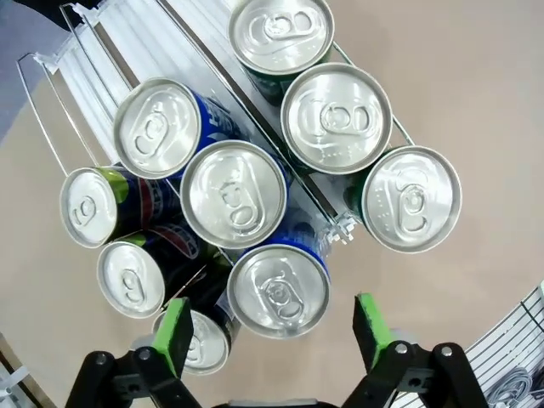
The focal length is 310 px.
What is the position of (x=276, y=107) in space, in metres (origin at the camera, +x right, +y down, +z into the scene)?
(0.003, -0.089, 0.266)

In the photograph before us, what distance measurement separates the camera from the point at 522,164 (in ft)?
0.830

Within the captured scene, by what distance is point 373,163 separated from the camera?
0.141 m

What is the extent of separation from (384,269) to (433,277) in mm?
57

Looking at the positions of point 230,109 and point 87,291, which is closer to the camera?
point 230,109

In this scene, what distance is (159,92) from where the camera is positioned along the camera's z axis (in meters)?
0.142

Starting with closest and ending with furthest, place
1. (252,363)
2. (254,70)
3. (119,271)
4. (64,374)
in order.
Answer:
1. (254,70)
2. (119,271)
3. (252,363)
4. (64,374)

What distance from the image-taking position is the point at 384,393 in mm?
73

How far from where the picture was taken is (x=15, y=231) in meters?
0.326

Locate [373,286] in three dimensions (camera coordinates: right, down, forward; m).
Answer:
(0.100, 0.079, 0.287)

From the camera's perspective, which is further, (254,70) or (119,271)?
(119,271)

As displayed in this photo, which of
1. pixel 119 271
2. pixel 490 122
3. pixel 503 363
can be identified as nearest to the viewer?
pixel 119 271

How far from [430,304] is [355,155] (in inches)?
9.26

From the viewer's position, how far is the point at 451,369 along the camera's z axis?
0.076 metres

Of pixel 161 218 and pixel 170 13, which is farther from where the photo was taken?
pixel 170 13

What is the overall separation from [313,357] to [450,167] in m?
0.257

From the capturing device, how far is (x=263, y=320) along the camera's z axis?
15.0 centimetres

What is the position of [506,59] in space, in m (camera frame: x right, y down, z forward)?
(0.257, -0.162, 0.237)

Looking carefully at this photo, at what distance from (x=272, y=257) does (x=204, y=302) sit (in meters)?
0.068

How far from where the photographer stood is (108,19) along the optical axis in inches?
10.59

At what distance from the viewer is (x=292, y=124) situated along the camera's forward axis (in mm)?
136

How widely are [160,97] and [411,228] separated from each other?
5.56 inches

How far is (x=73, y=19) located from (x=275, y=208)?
351 millimetres
